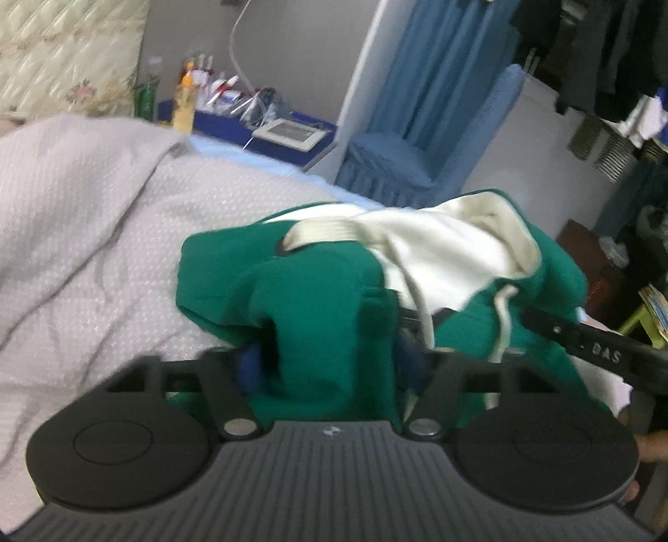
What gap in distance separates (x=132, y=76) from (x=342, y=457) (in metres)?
0.821

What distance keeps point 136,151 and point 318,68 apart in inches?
32.27

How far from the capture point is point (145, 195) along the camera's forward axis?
0.212m

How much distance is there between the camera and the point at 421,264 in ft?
0.632

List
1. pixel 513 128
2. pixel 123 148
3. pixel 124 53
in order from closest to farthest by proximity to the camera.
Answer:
pixel 123 148 → pixel 124 53 → pixel 513 128

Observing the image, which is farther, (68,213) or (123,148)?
(123,148)

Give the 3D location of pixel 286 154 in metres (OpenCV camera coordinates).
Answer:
(-0.102, -0.238, 0.644)

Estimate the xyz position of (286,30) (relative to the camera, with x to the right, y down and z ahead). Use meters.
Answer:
(-0.150, -0.742, 0.786)

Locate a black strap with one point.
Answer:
[592,346]

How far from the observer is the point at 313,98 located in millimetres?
904

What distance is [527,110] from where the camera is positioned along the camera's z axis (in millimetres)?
1486

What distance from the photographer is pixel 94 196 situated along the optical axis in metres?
0.178

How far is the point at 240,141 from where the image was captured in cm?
65.1

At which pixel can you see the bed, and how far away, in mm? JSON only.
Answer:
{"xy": [84, 233], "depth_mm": 167}

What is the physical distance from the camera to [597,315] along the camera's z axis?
1402 mm

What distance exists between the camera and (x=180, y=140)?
266 mm

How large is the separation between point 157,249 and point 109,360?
0.085 m

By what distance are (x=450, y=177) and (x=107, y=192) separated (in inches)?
41.52

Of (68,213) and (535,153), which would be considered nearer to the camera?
(68,213)
